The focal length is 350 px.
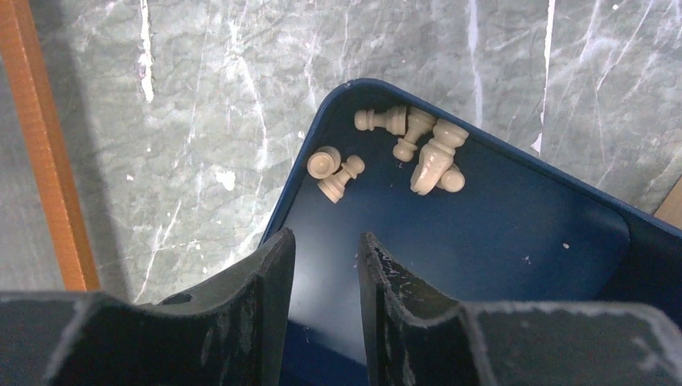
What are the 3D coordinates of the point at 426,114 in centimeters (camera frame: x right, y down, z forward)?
(4.4, -4.1, 17.5)

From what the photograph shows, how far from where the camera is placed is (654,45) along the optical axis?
177 mm

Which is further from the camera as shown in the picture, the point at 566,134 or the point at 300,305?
the point at 300,305

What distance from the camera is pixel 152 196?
219 mm

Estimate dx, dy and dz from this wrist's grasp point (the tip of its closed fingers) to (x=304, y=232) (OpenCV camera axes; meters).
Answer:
(-0.015, 0.005, 0.060)

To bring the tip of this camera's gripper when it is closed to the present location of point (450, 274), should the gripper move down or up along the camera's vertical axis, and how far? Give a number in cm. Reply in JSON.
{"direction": "down", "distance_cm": 3.0}

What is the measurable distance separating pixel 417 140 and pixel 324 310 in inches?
4.66

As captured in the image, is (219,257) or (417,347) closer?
(417,347)

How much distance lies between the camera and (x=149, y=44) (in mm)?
202

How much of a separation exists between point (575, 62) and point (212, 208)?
8.72 inches

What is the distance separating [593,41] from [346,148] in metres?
0.141

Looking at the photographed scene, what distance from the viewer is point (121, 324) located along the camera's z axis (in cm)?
3.6

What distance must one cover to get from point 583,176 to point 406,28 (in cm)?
12.8

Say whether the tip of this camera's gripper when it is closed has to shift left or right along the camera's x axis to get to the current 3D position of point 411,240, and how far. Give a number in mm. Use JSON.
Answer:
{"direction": "right", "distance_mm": 48}

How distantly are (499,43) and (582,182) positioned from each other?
0.091 m

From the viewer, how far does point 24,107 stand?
189mm

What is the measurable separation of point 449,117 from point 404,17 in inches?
3.23

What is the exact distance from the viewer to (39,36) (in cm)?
20.7

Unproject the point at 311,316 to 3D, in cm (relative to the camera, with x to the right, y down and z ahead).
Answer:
(-1.8, 7.7, 22.0)

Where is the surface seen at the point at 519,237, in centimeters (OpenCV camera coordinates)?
(10.3, 2.4, 19.9)

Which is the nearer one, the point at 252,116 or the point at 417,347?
the point at 417,347

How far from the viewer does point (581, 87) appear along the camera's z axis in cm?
18.4

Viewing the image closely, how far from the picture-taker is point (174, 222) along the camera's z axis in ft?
0.723

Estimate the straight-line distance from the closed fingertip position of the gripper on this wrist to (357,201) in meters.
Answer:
0.058

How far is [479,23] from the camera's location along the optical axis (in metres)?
0.183
